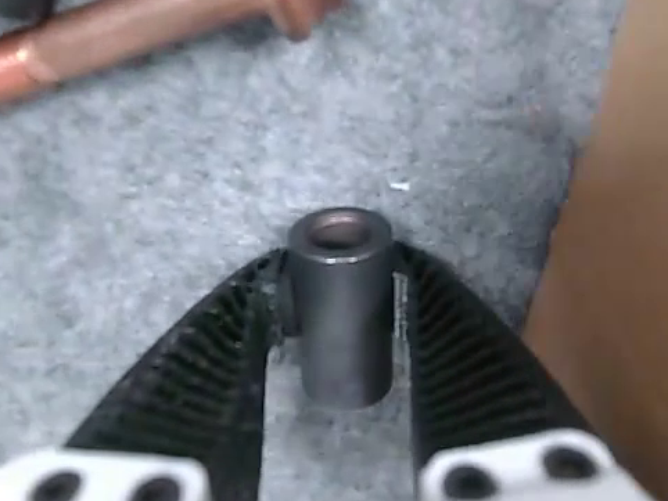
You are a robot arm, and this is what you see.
will need to grip the dark sleeve, how wide is it -> approx. 18 mm
What distance separates the dark sleeve at (343, 325) from the copper bolt at (135, 14)? -> approx. 59 mm
What size is the dark sleeve along its longest edge? -> approx. 37 mm
What's the distance from my viewpoint to the dark sleeve? -> approx. 107 mm
